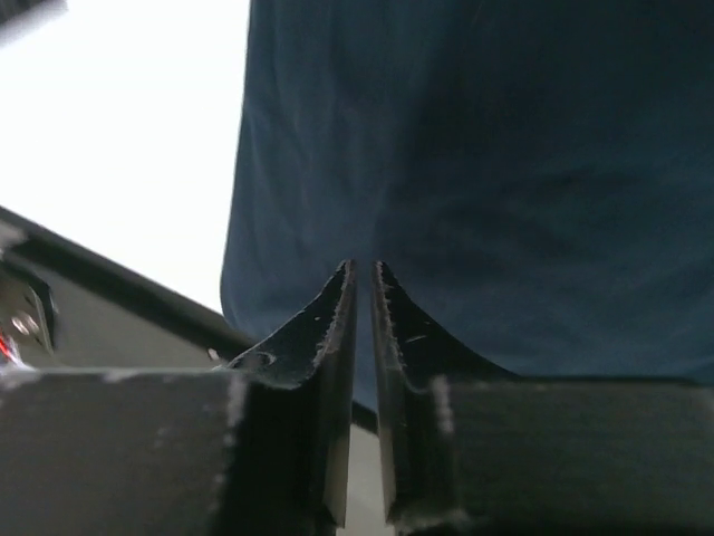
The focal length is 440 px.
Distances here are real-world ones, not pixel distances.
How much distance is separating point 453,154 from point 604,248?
5.9cm

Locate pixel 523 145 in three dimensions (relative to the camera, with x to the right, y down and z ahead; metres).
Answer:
(0.053, -0.041, 0.142)

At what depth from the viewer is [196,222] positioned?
0.745 ft

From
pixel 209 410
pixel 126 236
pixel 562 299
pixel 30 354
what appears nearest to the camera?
pixel 209 410

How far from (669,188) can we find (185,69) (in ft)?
0.645

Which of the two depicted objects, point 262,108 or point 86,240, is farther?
point 86,240

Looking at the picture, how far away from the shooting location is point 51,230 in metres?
0.273

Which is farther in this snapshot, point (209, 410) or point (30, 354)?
point (30, 354)

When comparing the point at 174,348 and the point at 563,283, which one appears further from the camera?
the point at 174,348

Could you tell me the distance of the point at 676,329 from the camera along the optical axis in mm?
150

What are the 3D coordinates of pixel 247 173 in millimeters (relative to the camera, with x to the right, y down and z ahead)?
(-51, -43, 192)

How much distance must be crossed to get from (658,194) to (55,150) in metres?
0.290

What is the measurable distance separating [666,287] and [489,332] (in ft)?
0.208

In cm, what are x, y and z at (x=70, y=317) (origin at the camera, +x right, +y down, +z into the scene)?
(-20.3, 3.2, 30.1)

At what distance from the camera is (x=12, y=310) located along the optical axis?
31.2 cm

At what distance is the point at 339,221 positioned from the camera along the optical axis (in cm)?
18.0

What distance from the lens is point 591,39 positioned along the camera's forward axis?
0.123m

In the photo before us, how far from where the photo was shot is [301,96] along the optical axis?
0.540 ft

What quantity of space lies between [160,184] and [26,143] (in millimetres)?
95

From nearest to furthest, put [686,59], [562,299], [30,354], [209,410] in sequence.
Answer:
[209,410]
[686,59]
[562,299]
[30,354]

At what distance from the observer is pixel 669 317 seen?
148mm

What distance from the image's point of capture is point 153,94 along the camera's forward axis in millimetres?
206

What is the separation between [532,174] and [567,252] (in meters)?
0.030
